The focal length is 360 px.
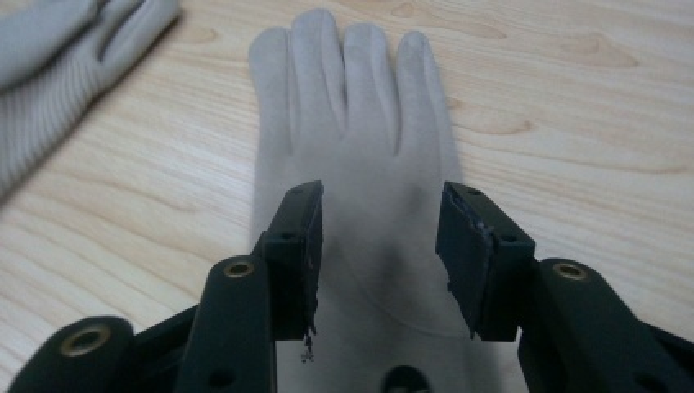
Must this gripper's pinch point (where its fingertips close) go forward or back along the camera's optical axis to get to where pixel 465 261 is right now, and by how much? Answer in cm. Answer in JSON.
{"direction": "back", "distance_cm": 2.8}

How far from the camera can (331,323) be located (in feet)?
0.403

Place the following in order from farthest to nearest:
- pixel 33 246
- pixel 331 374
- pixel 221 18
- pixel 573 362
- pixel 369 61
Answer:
pixel 221 18, pixel 369 61, pixel 33 246, pixel 331 374, pixel 573 362

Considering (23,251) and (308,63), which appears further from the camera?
(308,63)

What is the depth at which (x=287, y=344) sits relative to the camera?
12.0cm

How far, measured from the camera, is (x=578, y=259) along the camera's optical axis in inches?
5.31

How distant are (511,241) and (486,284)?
0.010 meters

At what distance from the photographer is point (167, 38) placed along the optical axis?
0.630 feet

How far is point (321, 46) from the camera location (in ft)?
0.605

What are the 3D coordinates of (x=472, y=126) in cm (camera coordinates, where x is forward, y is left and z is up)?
(16.4, -5.8, 3.2)

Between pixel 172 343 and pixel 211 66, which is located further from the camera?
pixel 211 66

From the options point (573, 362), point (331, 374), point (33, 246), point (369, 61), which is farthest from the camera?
point (369, 61)

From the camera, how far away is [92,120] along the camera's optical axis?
16.5 centimetres

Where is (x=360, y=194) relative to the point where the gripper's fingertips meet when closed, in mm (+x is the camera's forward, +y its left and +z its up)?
(32, 3, 7)

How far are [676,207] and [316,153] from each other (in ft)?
0.496

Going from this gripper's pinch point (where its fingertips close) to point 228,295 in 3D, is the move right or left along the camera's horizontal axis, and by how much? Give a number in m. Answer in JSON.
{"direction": "left", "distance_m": 0.029}

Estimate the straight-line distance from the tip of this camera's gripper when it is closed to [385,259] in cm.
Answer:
2.7

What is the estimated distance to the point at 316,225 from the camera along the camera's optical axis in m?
0.090

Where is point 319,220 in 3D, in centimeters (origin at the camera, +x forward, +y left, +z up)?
(9.5, 0.7, -0.6)

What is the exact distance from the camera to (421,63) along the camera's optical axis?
0.180 m

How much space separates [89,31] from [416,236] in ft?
0.584

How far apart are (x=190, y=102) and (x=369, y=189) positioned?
0.320 feet

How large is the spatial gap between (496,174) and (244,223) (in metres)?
0.107

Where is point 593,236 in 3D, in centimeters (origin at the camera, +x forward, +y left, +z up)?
(13.9, -9.7, -1.6)

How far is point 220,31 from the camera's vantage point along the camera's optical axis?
19.5 centimetres

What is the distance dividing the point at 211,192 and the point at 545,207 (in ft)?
0.452
